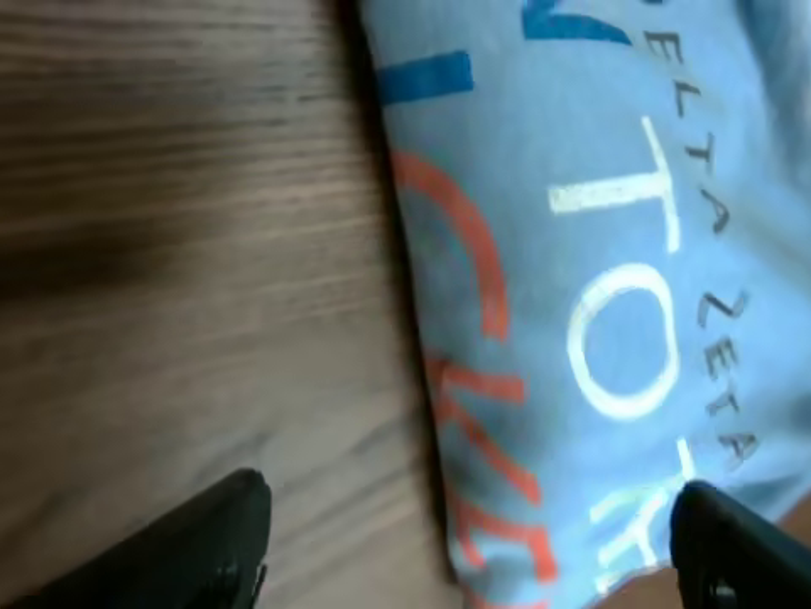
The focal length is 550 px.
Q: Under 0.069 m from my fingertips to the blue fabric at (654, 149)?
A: no
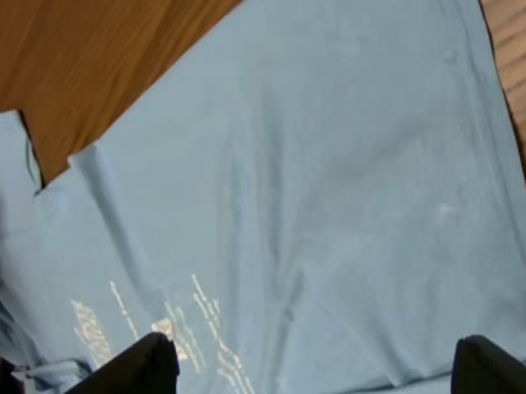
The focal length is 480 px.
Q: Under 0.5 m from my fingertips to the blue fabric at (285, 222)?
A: yes
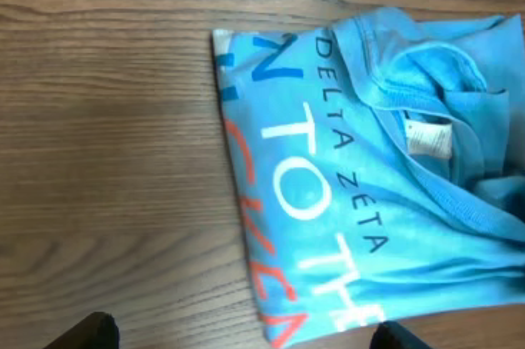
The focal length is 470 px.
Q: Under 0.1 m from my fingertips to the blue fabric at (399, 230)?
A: no
